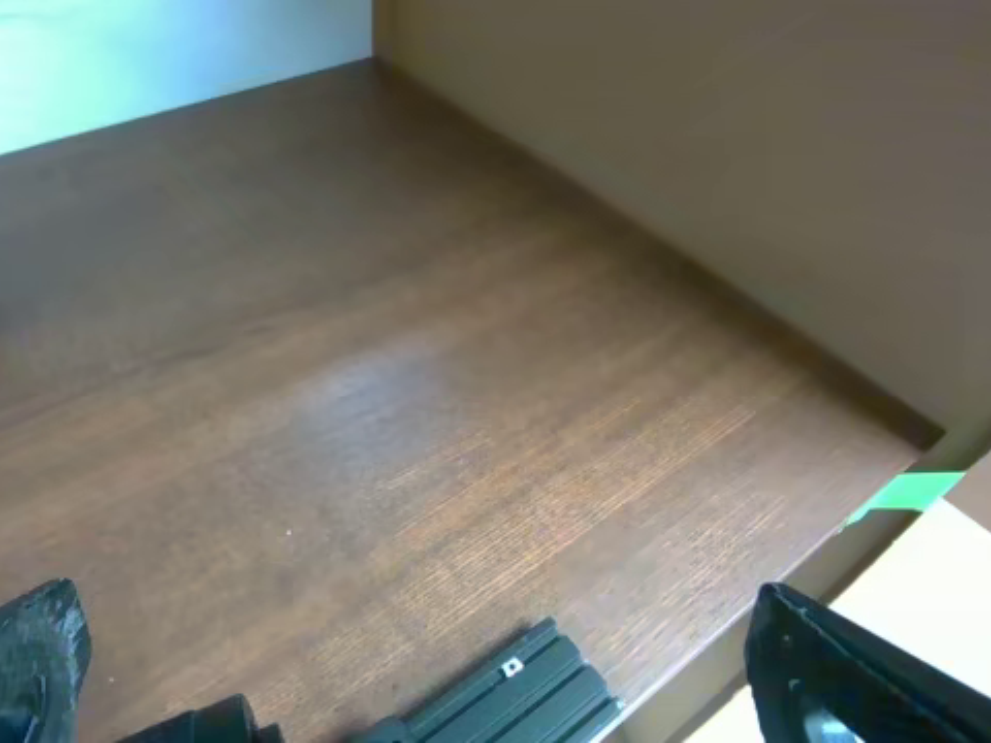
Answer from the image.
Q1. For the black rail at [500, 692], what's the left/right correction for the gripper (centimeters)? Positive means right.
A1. 4.2

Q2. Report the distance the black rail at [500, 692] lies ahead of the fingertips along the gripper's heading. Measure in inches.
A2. 7.0

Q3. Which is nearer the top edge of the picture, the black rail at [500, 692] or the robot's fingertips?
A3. the robot's fingertips

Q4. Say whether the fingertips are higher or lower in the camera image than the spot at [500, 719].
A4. higher

